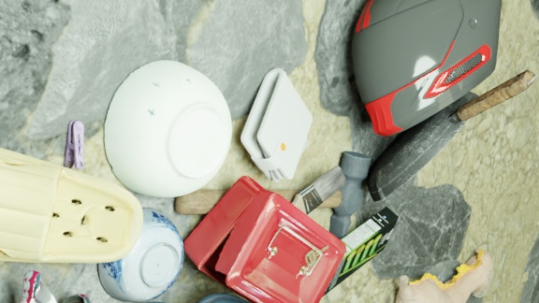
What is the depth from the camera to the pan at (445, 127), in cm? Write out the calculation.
Opposite edges: (369, 194), (528, 70)
True span across the view ≈ 26.3 cm
Span in pixels = √((528 − 369)² + (194 − 70)²) = 202 px
Focal length ≈ 860 px
Distance = focal length × true span / span in pixels = 860 × 26.3 / 202 = 112.0 cm
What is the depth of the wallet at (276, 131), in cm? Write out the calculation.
Opposite edges: (289, 77), (253, 163)
True span across the view ≈ 11.6 cm
Span in pixels = √((289 − 253)² + (163 − 77)²) = 93 px
Distance = focal length × true span / span in pixels = 860 × 11.6 / 93 = 107.3 cm
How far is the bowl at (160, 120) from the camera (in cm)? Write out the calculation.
Opposite edges: (166, 59), (166, 197)
True span across the view ≈ 15.2 cm
Span in pixels = 197 − 59 = 138 px
Distance = focal length × true span / span in pixels = 860 × 15.2 / 138 = 94.7 cm
